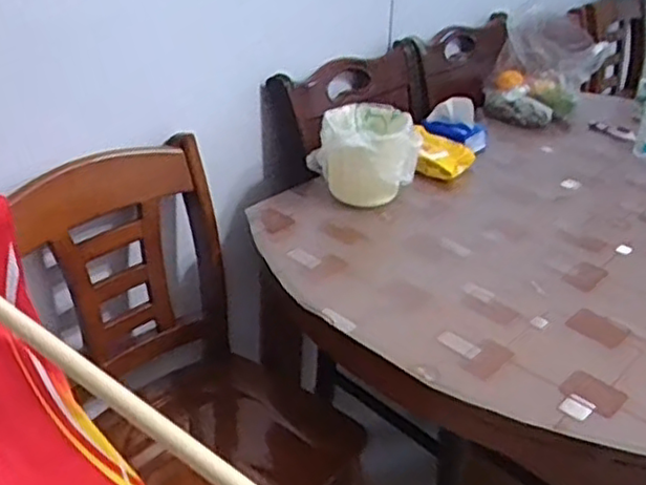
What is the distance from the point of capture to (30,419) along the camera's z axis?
93.5 cm

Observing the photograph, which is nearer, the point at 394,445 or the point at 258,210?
the point at 258,210

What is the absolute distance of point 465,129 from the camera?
1.460 metres

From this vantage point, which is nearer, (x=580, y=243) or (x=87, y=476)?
(x=87, y=476)

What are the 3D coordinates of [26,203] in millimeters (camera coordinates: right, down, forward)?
(-473, -63, 1118)

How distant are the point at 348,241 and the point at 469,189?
0.320m

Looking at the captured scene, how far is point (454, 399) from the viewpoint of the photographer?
930 millimetres

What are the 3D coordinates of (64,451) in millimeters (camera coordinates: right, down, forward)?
(-355, 287, 965)

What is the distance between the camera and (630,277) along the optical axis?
3.718ft

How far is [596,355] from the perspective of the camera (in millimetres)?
971

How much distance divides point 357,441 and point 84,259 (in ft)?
1.883

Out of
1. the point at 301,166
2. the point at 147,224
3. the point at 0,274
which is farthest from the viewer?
the point at 301,166

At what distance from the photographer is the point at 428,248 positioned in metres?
1.223

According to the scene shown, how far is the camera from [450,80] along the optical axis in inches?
64.48

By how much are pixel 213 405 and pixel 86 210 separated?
53.7cm

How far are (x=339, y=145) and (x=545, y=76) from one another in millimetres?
654

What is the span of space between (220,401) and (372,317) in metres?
0.550

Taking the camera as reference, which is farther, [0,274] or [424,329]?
[424,329]

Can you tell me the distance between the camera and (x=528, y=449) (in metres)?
0.924

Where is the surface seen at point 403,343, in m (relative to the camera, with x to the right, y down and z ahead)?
(0.113, 0.143, 0.993)

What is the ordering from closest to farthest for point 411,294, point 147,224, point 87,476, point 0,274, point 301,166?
1. point 0,274
2. point 87,476
3. point 411,294
4. point 147,224
5. point 301,166

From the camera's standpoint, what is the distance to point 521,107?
5.194 ft

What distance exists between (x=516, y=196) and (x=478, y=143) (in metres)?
0.160
